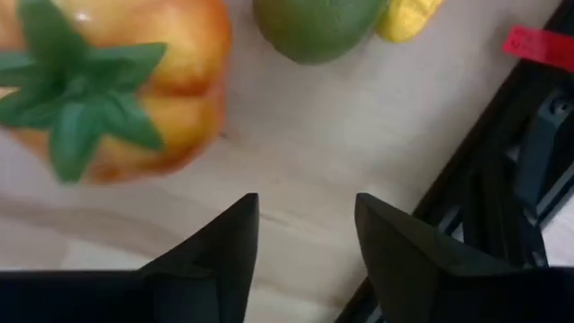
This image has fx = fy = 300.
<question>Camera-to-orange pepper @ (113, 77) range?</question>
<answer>7.5cm</answer>
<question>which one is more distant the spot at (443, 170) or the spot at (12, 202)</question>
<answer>The spot at (443, 170)</answer>
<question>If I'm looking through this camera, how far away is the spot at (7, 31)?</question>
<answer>6.8cm</answer>
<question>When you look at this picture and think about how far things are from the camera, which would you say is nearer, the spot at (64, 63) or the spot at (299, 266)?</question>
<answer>The spot at (64, 63)</answer>
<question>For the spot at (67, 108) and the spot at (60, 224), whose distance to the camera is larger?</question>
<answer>The spot at (60, 224)</answer>
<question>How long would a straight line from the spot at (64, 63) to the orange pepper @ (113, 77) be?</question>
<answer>1.1cm</answer>
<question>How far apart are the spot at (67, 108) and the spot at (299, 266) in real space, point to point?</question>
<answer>15.3cm</answer>
